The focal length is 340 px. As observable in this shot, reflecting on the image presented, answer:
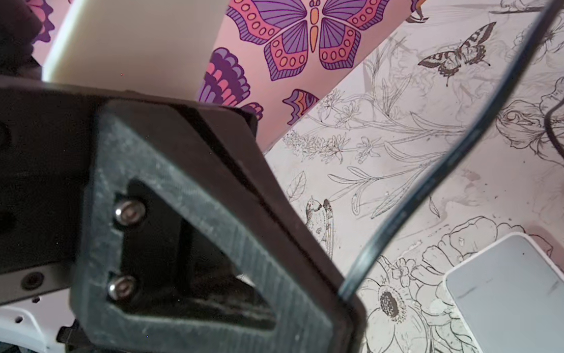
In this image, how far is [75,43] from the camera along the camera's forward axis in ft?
0.313

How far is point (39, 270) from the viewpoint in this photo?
10.5 centimetres

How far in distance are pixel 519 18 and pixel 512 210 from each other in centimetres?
22.0

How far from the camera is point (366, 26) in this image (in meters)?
0.575

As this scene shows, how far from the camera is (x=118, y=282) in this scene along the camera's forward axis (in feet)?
0.313

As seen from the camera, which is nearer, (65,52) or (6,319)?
(65,52)

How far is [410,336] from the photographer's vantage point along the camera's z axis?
0.278 metres

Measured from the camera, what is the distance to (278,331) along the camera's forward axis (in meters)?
0.074

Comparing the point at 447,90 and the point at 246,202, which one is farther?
the point at 447,90

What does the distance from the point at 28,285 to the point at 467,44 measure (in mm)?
447

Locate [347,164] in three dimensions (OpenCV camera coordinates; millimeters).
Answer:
(83, -14, 428)

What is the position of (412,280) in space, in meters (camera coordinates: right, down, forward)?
(0.116, 0.085, 0.299)

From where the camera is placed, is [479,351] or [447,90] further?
[447,90]

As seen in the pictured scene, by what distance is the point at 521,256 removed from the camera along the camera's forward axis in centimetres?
23.5

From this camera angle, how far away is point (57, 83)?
0.303 ft

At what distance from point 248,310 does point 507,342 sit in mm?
212

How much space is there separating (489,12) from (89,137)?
0.457 m

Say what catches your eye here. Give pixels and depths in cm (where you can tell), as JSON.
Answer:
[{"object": "cable", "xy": [453, 150]}, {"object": "switch", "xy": [543, 334], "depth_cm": 20.7}]
